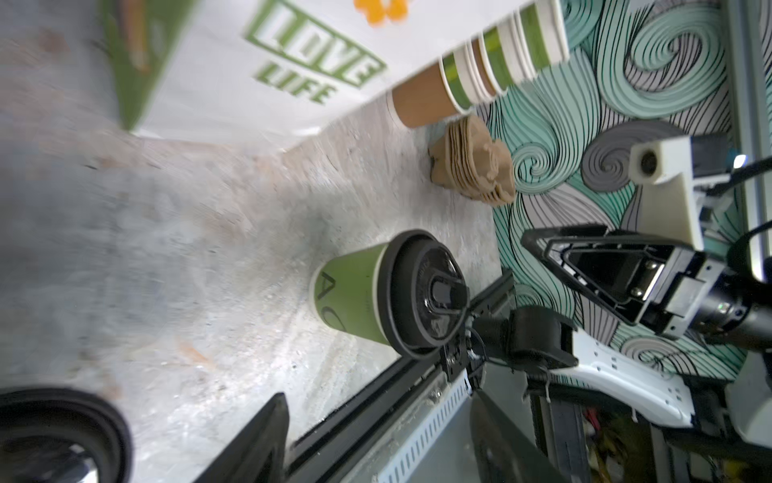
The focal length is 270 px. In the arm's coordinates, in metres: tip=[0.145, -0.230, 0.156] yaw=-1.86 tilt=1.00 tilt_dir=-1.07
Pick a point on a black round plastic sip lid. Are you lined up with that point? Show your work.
Black round plastic sip lid: pixel (422, 289)
Where the gripper would land if lowered straight down: (220, 352)
Gap right in the image ≈ 0.078 m
Gap up in the image ≈ 0.040 m
Image right, in the arm's axes = (cos(yaw), sin(yaw)) = (cos(-1.86), sin(-1.86)) = (-0.285, -0.958)
Image up, in the arm's axes = (-sin(yaw), cos(yaw)) = (0.958, -0.285)
Move = gap right × image right + gap up × image up = 0.078 × (-0.285, -0.958) + 0.040 × (0.958, -0.285) = (0.016, -0.086) m
New position = tip + move = (0.145, -0.230) + (0.016, -0.086) = (0.161, -0.316) m
Distance to move = √(0.016² + (-0.086)²) = 0.087 m
Lined up (within 0.02 m)? 0.087 ≥ 0.02, so no
